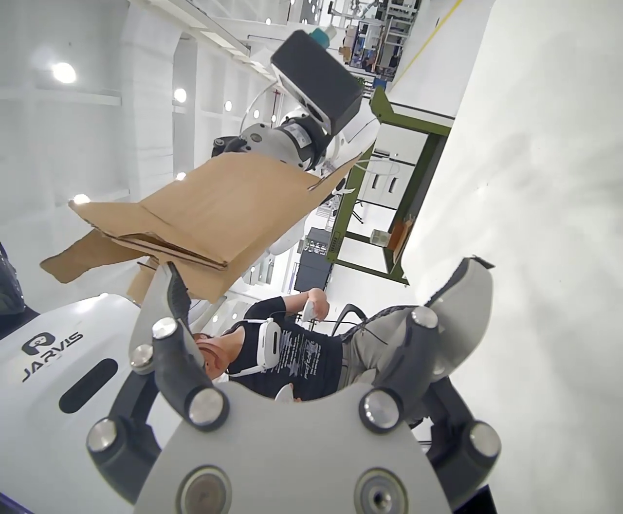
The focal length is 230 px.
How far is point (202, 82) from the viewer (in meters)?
4.706

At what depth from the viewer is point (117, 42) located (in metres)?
3.414

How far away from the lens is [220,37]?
4.211 m

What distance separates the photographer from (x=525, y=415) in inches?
7.35

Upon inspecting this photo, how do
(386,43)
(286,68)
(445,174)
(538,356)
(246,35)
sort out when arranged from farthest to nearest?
(246,35) → (386,43) → (445,174) → (538,356) → (286,68)

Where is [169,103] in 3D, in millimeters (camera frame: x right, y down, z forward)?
(-2306, -2553, 4089)

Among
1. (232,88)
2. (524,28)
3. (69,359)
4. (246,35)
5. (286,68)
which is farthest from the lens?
(232,88)

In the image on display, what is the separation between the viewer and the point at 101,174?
3.756m

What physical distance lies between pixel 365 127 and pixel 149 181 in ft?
16.013

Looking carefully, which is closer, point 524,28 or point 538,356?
point 538,356

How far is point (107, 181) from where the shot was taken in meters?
3.851

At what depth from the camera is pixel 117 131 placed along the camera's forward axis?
3743mm

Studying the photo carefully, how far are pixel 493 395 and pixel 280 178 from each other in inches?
12.41

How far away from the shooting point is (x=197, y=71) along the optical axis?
172.25 inches

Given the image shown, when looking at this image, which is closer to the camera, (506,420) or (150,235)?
(150,235)

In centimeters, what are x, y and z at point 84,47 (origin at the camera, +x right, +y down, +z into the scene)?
(-311.6, -290.8, 309.0)

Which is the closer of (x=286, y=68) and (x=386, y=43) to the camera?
(x=286, y=68)

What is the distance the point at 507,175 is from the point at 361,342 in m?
0.690

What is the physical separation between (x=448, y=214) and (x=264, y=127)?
37.6 cm

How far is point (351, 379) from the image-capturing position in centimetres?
76.6

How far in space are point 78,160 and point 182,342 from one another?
4.911m

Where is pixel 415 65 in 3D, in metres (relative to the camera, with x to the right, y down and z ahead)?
(1.740, -2.673, 3.260)

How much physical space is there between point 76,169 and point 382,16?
5.773 m
